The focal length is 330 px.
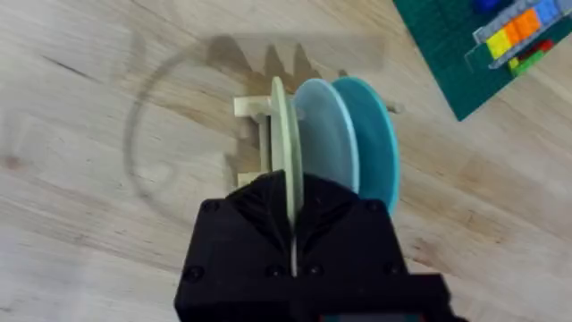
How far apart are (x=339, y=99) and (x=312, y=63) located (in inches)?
3.50

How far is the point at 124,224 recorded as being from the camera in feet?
0.91

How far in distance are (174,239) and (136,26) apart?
0.18 meters

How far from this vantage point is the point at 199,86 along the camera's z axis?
0.872 ft

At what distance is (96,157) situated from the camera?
0.26 m

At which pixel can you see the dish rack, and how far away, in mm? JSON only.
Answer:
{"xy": [264, 143], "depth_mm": 277}

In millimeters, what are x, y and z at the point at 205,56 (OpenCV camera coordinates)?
(-68, -80, 261)

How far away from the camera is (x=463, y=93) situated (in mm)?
318

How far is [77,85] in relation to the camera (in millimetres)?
247

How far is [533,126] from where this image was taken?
1.142 ft

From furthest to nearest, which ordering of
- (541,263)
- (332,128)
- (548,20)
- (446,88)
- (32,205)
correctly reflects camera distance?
(541,263) > (446,88) > (32,205) > (548,20) > (332,128)

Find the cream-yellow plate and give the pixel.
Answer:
[285, 147]

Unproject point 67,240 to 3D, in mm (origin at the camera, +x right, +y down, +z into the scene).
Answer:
(-185, 70, 271)

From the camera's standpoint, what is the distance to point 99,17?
240 mm

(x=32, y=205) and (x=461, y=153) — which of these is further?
(x=461, y=153)

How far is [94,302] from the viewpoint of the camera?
0.29 meters

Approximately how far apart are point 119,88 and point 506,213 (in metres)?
0.41

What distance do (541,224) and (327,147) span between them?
332mm

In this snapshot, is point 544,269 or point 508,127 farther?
point 544,269
